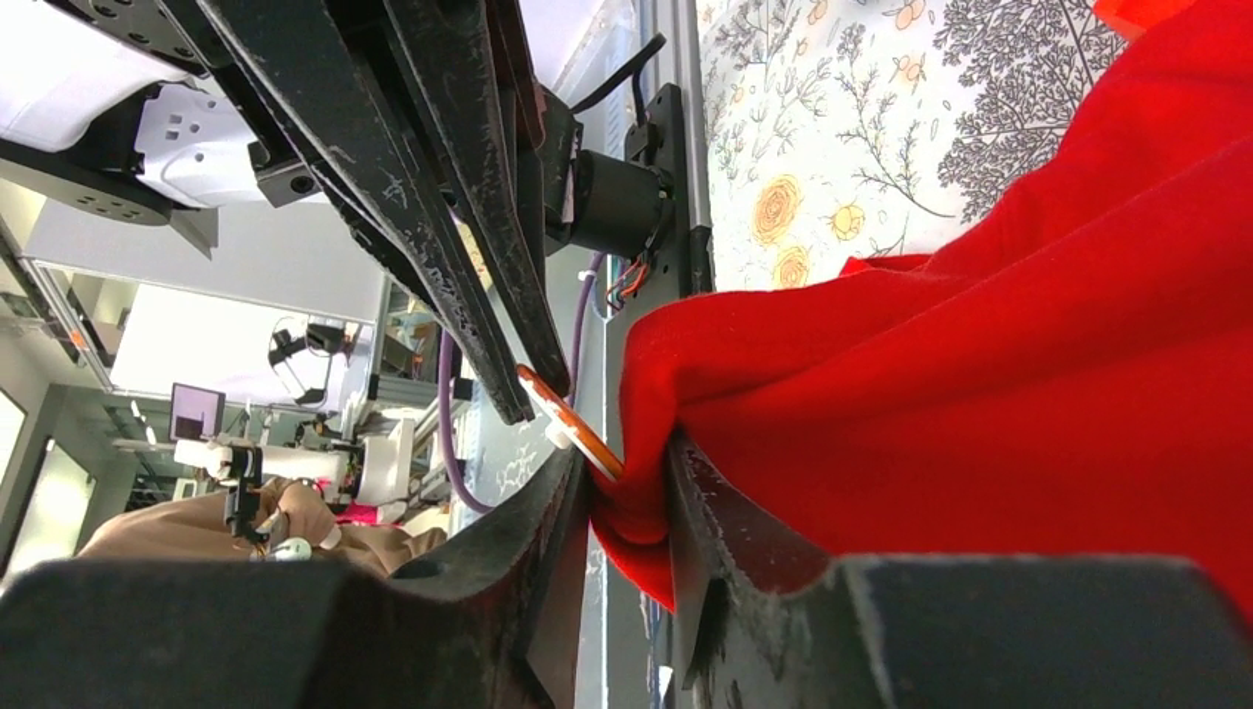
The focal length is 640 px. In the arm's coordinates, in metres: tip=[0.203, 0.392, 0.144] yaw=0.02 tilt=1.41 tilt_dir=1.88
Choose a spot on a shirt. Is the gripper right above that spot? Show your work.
Shirt: at (1004, 340)
Spot straight below the gripper: (988, 489)
Offset right in the picture ≈ 0.052 m
Offset up in the picture ≈ 0.020 m
Picture right, in the arm's axes = (cos(yaw), sin(yaw)) = (cos(0.02), sin(0.02)) = (1.000, 0.020)
Picture up, in the arm's axes = (-sin(yaw), cos(yaw)) = (-0.020, 1.000)
Move = offset right · picture right + offset up · picture up = 0.052 · (1.000, 0.020) + 0.020 · (-0.020, 1.000) = (0.052, 0.021) m
Goal = tip + move = (0.203, 0.392) + (0.052, 0.021) = (0.255, 0.413) m
Distance to move = √(0.052² + 0.021²) = 0.056 m
Lined up (within 0.02 m)? 0.056 ≥ 0.02, so no
